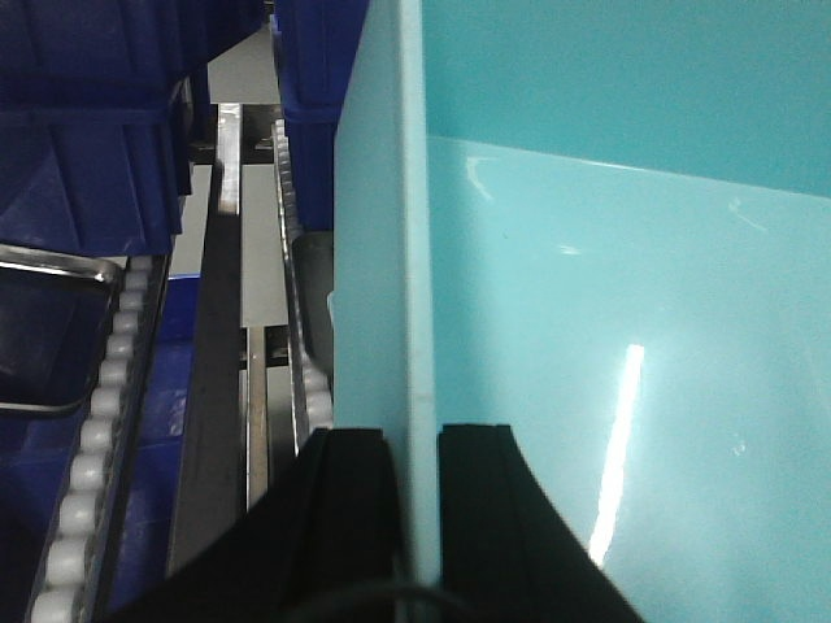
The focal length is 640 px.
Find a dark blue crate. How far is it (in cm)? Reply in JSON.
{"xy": [94, 175], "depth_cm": 63.4}
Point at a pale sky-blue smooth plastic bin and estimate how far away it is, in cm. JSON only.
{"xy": [584, 187], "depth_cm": 24.4}
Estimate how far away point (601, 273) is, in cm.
23.3
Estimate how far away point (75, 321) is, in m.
0.66
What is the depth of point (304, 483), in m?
0.09
